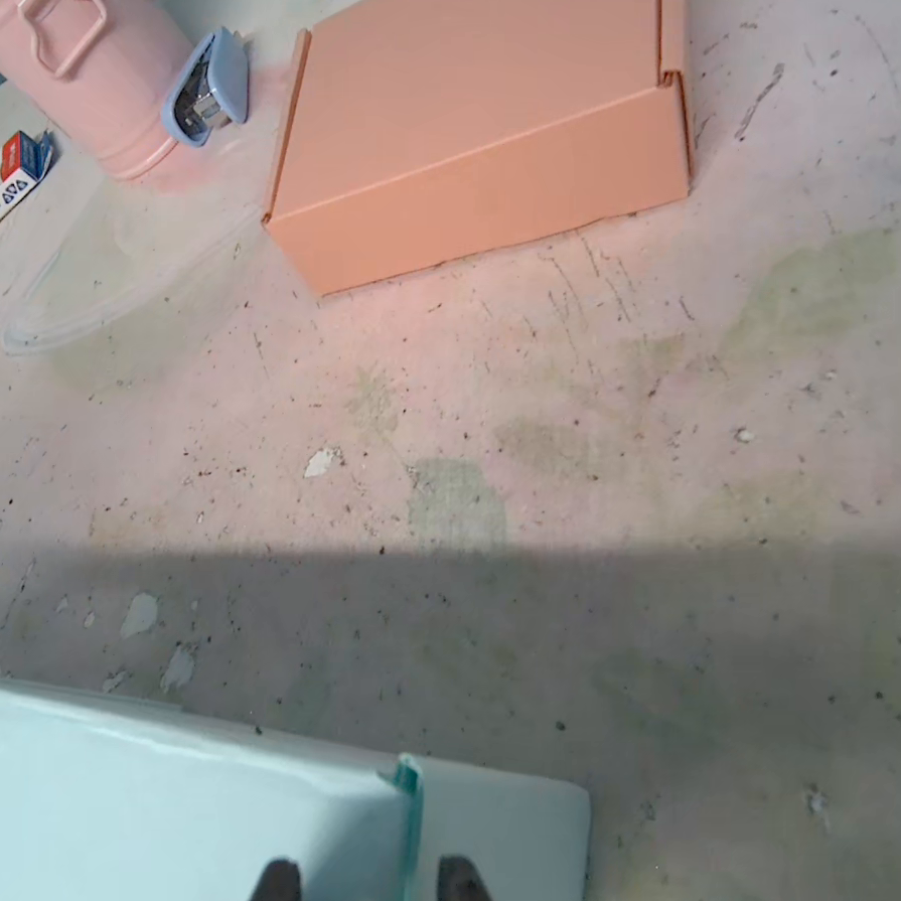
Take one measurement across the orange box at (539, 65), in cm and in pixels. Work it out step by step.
Real size ≈ 14.9 cm
Edge pixels: (283, 136), (685, 25)
Apparent size = √((685 - 283)² + (136 - 25)²) = 417 px
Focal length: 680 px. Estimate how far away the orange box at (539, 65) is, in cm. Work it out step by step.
Depth = focal length × real size / apparent size = 680 × 14.9 / 417 = 24.3 cm
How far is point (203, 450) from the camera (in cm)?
30.8
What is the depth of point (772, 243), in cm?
20.6
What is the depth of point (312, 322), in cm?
29.8
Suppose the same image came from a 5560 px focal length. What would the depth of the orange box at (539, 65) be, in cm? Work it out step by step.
Depth = focal length × real size / apparent size = 5560 × 14.9 / 417 = 198.7 cm
